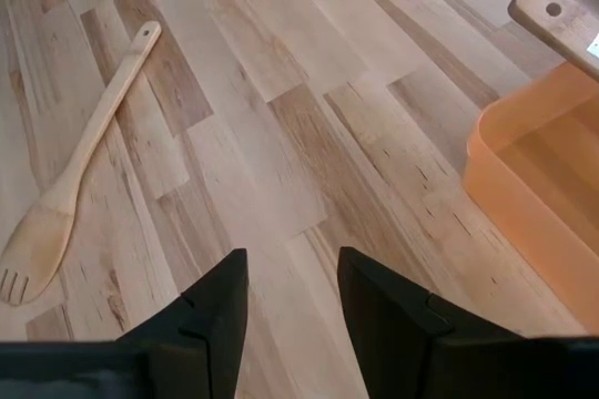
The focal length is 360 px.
<question>sideways move needed to align with the slotted wooden spoon at pixel x=33, y=251?</question>
<answer>Left 21.3 cm</answer>
<question>Align with the orange tray at pixel x=539, y=147: left or right?</question>
<answer>Right</answer>
<question>Along the tool's pointing axis, how far past the tip is the slotted wooden spoon at pixel x=33, y=251?</question>
<answer>~17.8 cm</answer>
<question>Please estimate how far the orange tray at pixel x=539, y=147 lies ahead of the gripper tips along its pointing axis.</question>
<answer>~14.9 cm</answer>
